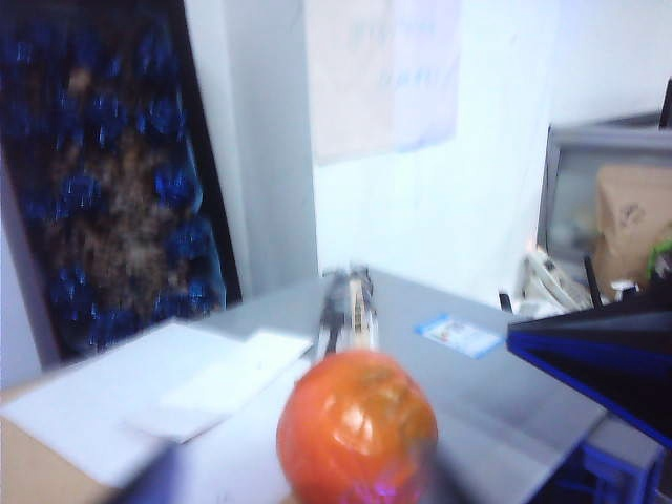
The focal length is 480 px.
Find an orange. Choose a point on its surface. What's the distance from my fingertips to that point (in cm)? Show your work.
Where the fingertips would meet: pixel (298, 444), depth ~ 9.5 cm
Orange: pixel (357, 425), depth ~ 20.1 cm
Forward = object depth - fingertip depth = 20.1 - 9.5 = 10.6 cm
Right of the fingertips ~ 1.4 cm
Down from the fingertips ~ 3.5 cm
Distance = sqrt(forward**2 + right**2 + down**2) = sqrt(10.6**2 + 1.4**2 + 3.5**2) = 11.3 cm
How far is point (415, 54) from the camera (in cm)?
67.5
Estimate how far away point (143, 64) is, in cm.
54.9
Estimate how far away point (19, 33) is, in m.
0.480
